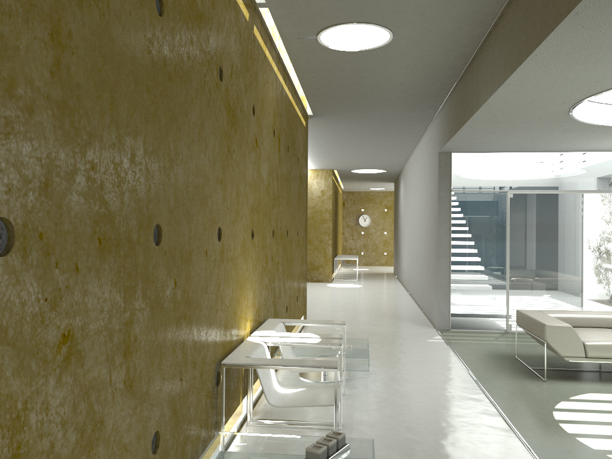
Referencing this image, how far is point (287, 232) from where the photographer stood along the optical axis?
20.8ft

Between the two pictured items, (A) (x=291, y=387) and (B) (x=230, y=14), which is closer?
(B) (x=230, y=14)

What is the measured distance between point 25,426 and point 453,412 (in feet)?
12.0

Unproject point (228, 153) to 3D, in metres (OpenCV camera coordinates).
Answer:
(-0.51, -0.50, 3.48)

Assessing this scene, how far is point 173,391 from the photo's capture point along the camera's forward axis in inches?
98.4

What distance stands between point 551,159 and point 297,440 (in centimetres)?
656

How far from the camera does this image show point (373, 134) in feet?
32.4

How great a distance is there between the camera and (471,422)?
4.11 metres

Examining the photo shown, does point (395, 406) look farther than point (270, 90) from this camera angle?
No

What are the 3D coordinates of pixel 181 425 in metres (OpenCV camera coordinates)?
(-0.62, 0.97, 2.62)

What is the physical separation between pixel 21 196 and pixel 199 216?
4.96 ft

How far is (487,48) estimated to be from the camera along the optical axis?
16.1ft

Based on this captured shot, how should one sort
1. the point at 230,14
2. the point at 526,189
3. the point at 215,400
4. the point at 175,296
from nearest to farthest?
the point at 175,296, the point at 215,400, the point at 230,14, the point at 526,189

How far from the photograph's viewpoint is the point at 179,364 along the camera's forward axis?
2.59 meters

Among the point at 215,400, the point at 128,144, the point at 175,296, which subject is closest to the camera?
the point at 128,144

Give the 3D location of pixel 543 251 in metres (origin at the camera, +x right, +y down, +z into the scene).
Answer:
(3.53, 0.32, 7.87)

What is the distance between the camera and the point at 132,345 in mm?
2052

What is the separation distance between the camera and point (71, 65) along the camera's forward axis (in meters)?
1.61

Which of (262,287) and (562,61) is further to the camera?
(262,287)

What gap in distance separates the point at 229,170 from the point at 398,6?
205cm

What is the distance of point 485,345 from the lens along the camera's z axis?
6967mm

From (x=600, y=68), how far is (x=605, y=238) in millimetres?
4632

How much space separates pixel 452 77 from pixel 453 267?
119 inches
